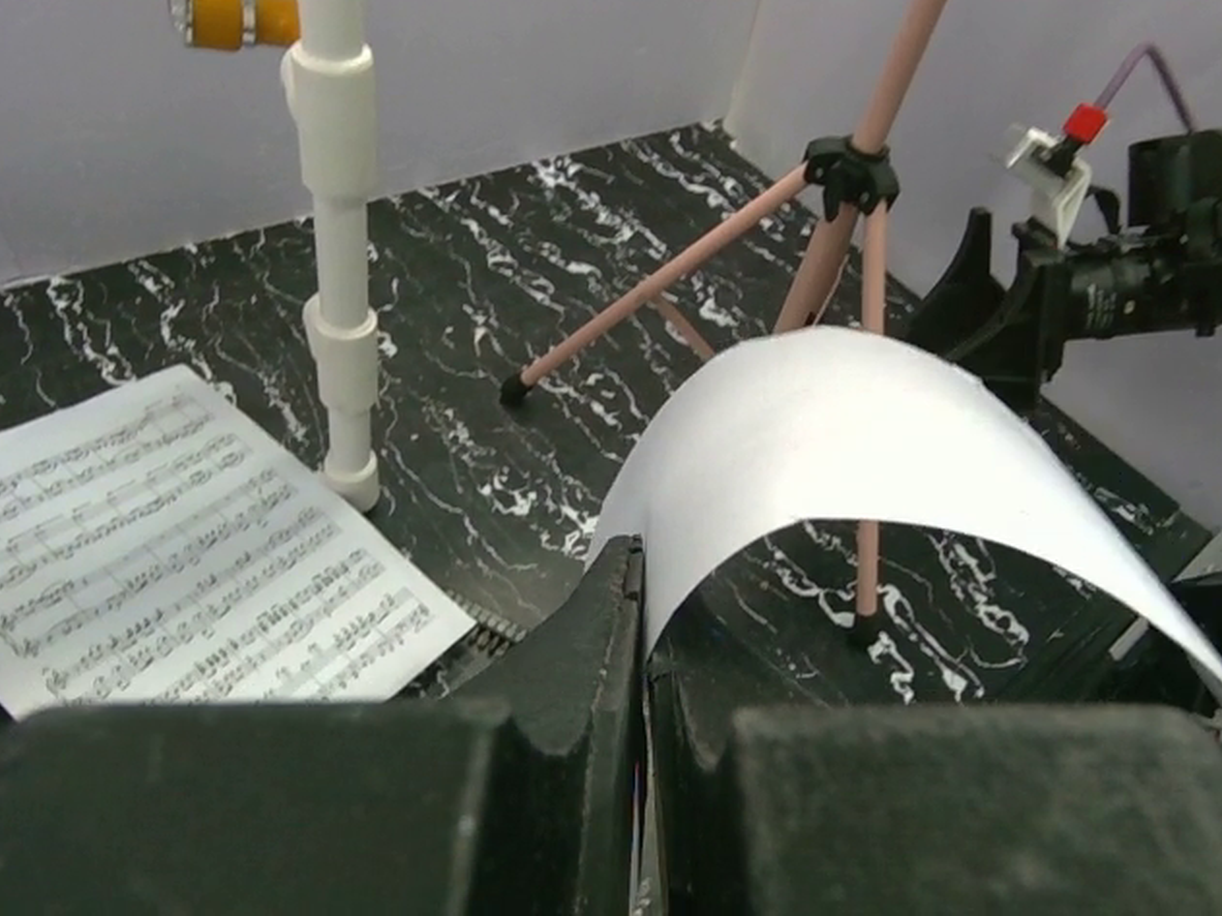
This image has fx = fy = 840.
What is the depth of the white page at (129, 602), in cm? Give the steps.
Real span ≈ 21.1 cm
Opposite edges: (10, 711), (291, 457)
Span in pixels = √((291 − 10)² + (711 − 457)²) = 379 px
Depth = focal length × real span / span in pixels = 840 × 21.1 / 379 = 46.8 cm
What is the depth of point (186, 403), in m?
0.577
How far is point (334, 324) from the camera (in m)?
0.458
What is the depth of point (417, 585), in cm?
53.5
